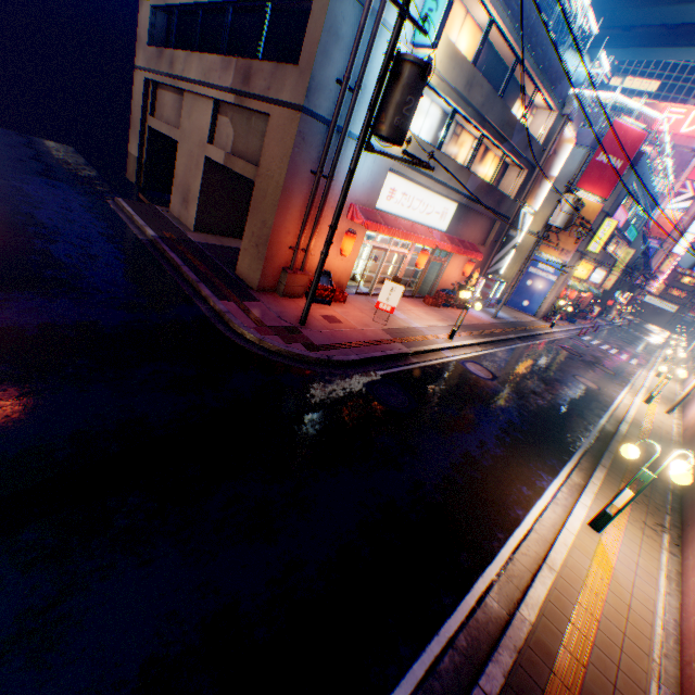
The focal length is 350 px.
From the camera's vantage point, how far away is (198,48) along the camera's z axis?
15383 mm

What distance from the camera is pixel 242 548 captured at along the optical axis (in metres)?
4.66

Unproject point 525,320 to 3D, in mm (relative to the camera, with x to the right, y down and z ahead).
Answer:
(13236, -1983, 25906)

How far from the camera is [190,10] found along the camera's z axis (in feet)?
49.3

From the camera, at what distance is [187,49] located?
1611 centimetres

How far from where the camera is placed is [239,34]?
1309 centimetres

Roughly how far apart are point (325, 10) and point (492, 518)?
12.9m

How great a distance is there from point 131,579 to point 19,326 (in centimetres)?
590

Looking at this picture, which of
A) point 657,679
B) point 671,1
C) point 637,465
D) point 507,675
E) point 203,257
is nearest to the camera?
point 507,675

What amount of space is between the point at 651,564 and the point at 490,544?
366 cm

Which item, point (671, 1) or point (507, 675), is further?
point (671, 1)

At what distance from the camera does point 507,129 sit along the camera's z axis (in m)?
16.8

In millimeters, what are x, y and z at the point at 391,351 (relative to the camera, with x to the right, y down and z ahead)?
(1502, 130, 11867)

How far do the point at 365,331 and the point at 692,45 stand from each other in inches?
1567

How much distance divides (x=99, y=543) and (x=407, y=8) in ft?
35.6

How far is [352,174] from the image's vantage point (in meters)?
9.28

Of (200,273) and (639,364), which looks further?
(639,364)

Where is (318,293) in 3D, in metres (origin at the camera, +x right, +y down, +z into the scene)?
(-1.09, -2.03, 13.15)

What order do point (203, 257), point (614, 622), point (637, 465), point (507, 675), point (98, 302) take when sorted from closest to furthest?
point (507, 675)
point (614, 622)
point (98, 302)
point (637, 465)
point (203, 257)

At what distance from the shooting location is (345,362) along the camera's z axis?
10.2m

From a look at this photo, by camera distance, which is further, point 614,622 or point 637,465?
point 637,465

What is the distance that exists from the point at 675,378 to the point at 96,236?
37748 mm

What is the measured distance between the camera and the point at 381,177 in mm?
13289
